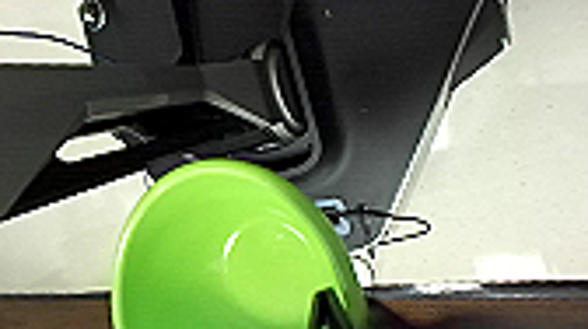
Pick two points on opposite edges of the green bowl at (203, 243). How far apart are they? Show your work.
Actual size ~ 11.5 cm
Endpoints: (120, 243), (341, 243)
Size in pixels = 341 - 120 = 221 px
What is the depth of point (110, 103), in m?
0.189
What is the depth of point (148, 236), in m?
0.171
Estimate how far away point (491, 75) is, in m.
0.601
